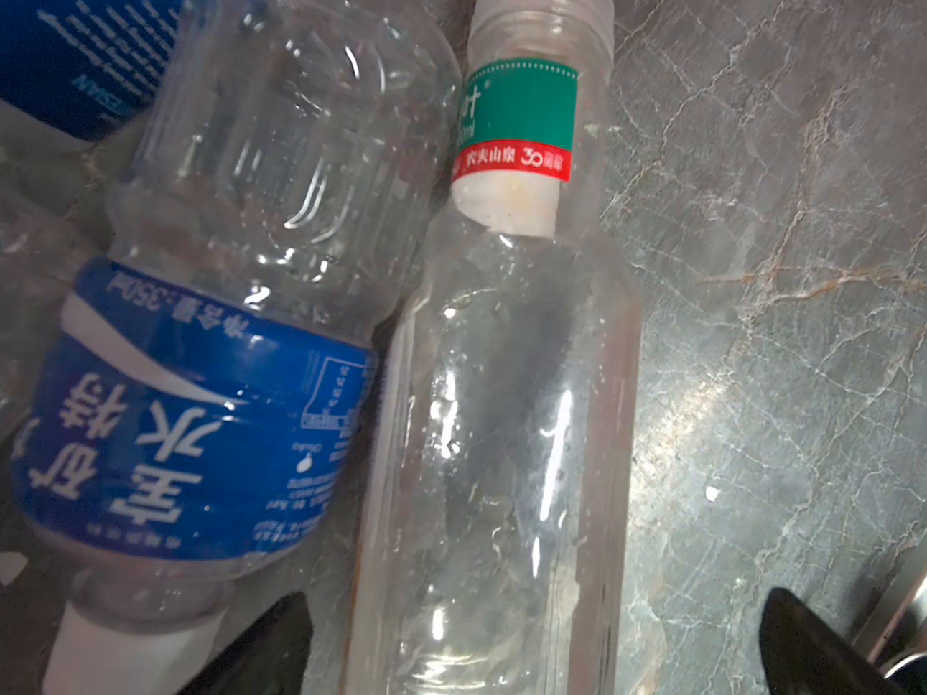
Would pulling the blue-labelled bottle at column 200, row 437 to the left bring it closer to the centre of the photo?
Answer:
no
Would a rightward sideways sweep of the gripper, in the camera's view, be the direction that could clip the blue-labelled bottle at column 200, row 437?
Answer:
no
